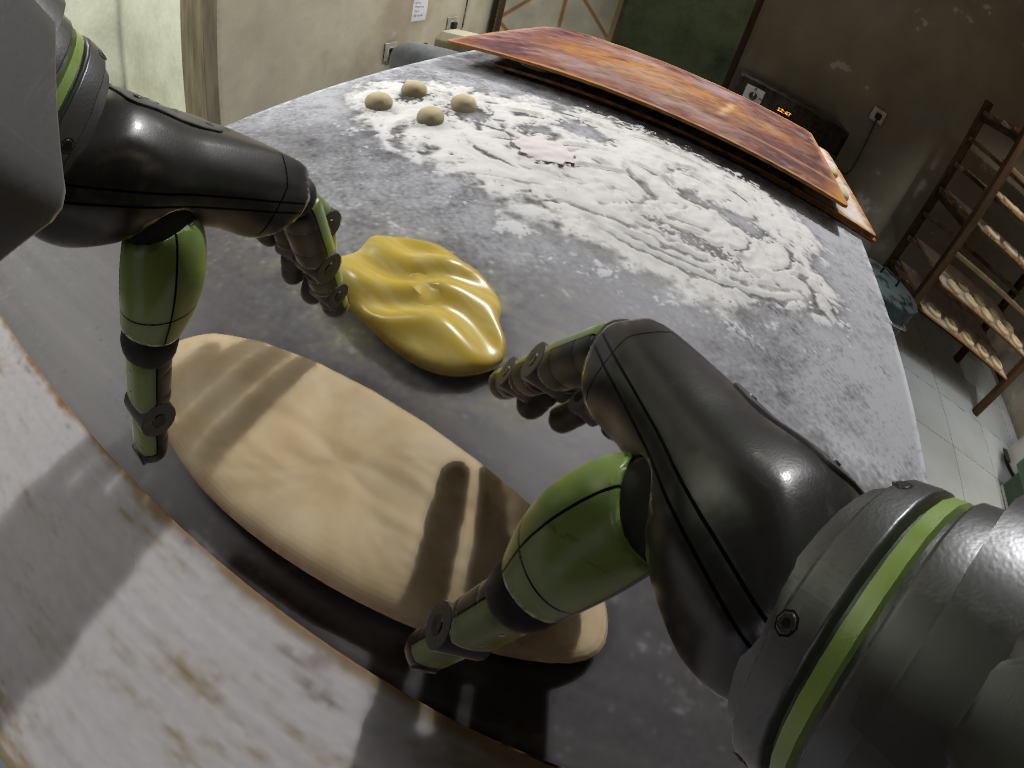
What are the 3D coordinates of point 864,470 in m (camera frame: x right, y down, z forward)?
(0.276, 0.068, 0.320)

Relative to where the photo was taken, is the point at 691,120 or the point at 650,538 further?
the point at 691,120

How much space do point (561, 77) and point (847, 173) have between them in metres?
2.491

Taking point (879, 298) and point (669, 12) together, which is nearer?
point (879, 298)

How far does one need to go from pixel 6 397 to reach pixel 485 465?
29.3 centimetres

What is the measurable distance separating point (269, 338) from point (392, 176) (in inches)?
9.09

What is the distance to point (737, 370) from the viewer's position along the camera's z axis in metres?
0.357

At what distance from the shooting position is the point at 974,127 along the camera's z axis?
1482 mm

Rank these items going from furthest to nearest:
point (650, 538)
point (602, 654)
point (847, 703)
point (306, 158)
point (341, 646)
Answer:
point (306, 158) → point (602, 654) → point (341, 646) → point (650, 538) → point (847, 703)

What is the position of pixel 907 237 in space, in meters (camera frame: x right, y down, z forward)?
(2.145, -0.794, 2.033)

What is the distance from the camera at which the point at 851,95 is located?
2000mm

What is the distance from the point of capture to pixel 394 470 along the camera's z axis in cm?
21.8

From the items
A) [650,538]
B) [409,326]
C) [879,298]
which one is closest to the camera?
[650,538]

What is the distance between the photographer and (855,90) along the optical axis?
77.53 inches

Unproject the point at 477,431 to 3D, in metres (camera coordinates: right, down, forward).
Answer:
(-0.019, 0.026, 0.272)

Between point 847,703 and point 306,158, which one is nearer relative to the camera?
point 847,703

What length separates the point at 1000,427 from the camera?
6.425 ft

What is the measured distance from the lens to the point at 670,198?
21.06 inches

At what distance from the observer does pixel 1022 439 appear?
1663mm

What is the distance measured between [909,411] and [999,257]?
10.636 feet

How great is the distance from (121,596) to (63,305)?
24.1 cm

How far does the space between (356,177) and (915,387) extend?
2.605 metres

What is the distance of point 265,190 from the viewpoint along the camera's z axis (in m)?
0.141
